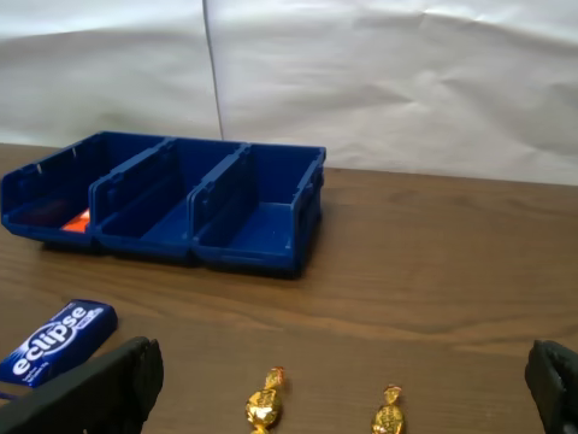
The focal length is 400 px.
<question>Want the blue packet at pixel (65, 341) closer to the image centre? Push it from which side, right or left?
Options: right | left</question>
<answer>left</answer>
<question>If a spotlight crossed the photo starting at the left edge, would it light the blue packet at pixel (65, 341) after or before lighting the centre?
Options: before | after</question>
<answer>before</answer>
